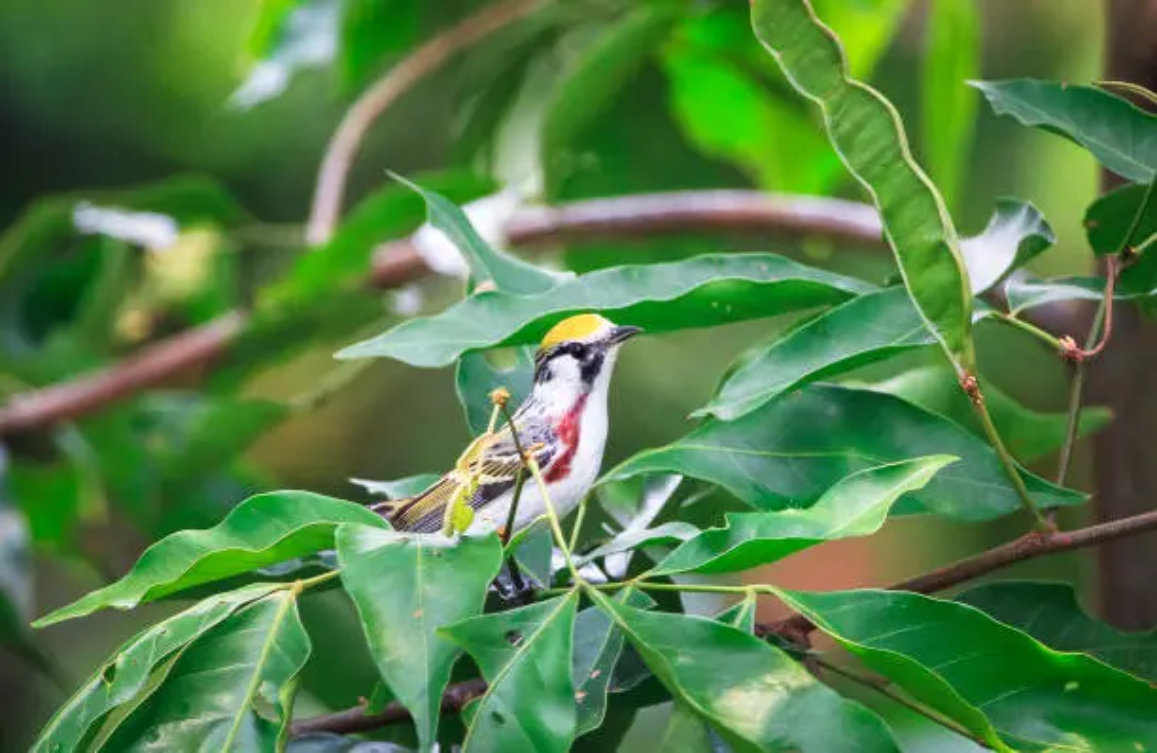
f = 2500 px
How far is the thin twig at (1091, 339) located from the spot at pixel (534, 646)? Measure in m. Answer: 0.133
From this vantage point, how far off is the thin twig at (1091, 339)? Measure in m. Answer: 0.482
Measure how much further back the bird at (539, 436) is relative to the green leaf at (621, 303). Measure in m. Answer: 0.133
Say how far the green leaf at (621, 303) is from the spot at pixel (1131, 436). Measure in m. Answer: 0.200
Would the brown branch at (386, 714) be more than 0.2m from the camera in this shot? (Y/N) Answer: Y
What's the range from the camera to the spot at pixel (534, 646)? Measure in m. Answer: 0.422
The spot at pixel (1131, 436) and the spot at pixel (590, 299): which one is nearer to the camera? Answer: spot at pixel (590, 299)
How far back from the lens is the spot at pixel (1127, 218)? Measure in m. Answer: 0.497
